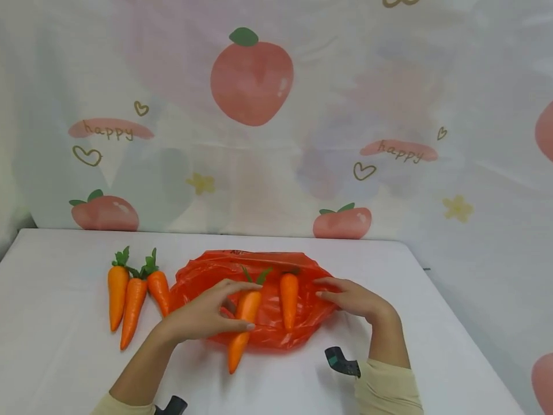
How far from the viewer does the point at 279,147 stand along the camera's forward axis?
0.594 m

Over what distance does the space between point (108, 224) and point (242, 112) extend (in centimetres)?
45.6

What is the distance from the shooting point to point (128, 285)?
52.9cm

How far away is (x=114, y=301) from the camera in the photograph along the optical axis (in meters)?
0.504

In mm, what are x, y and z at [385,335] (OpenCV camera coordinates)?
(163, 214, 444)

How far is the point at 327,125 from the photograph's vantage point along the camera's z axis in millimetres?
588

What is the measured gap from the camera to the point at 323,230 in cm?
77.9

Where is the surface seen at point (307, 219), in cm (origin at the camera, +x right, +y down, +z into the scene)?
(7.9, 3.4, 74.1)

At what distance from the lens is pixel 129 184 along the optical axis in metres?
0.609

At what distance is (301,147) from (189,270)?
36.3 cm

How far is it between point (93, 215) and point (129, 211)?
8.7 centimetres

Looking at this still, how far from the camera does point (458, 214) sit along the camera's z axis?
0.678 metres

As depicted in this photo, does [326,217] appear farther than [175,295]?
Yes

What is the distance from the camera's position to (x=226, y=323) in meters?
0.408

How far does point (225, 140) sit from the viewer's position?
1.829ft

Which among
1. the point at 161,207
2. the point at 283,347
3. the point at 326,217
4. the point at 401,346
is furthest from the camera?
the point at 326,217

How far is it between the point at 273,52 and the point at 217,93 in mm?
118

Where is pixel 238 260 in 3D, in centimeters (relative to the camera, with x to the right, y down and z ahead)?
(-8.0, 12.5, 58.1)

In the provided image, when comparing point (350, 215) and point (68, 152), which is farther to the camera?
point (350, 215)

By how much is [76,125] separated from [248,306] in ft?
1.648

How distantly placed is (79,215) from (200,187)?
31.2 cm

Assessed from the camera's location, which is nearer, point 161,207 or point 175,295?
point 175,295

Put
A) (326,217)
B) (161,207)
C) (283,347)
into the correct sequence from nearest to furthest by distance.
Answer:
1. (283,347)
2. (161,207)
3. (326,217)
